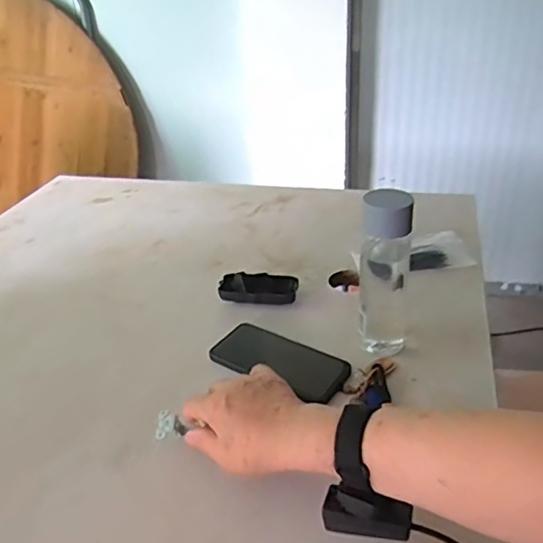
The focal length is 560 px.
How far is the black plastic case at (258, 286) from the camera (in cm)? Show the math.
Edges: (218, 286), (297, 290)
True span ≈ 11.3 cm
Span in the image = √((297 − 218)² + (290 − 286)²) = 79 px
Depth = focal length × true span / span in the image = 560 × 11.3 / 79 = 80.1 cm
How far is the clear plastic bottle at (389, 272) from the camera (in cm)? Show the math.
Edges: (388, 188), (380, 354)
True span ≈ 20.1 cm
Span in the image = √((388 − 380)² + (354 − 188)²) = 166 px
Depth = focal length × true span / span in the image = 560 × 20.1 / 166 = 67.8 cm
